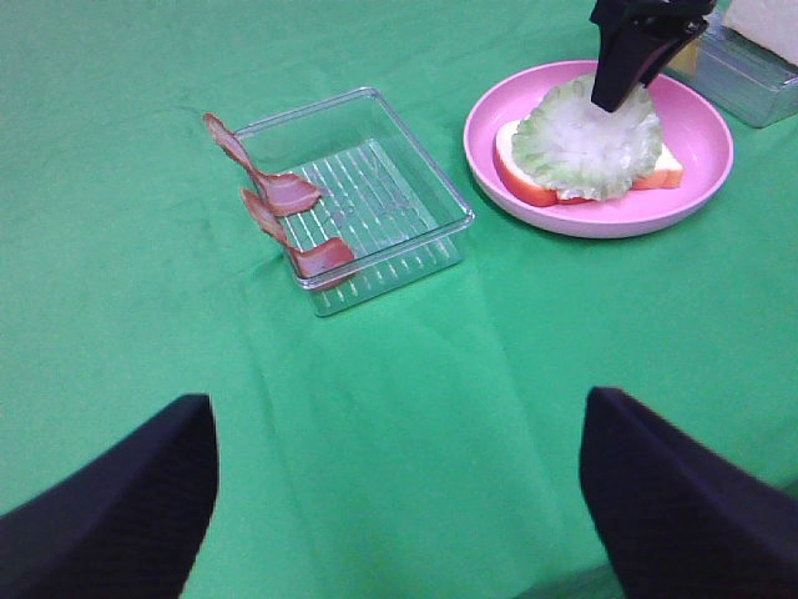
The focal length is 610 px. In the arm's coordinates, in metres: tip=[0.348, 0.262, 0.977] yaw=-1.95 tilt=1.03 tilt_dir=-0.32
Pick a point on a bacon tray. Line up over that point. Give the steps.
Bacon tray: pixel (400, 189)
Where the gripper would land: below the image
Offset right in the image ≈ -0.012 m
Offset up in the image ≈ 0.331 m
Image right, in the arm's axes = (cos(yaw), sin(yaw)) = (cos(-1.95), sin(-1.95)) = (-0.370, -0.929)
Image up, in the arm's axes = (-sin(yaw), cos(yaw)) = (0.929, -0.370)
Move = offset right × image right + offset up × image up = -0.012 × (-0.370, -0.929) + 0.331 × (0.929, -0.370) = (0.312, -0.111) m
Target = tip + move = (0.348, 0.262) + (0.312, -0.111) = (0.660, 0.151) m
Distance to move = √(0.312² + (-0.111)²) = 0.331 m
Already lined up (within 0.02 m)? 0.331 ≥ 0.02, so no
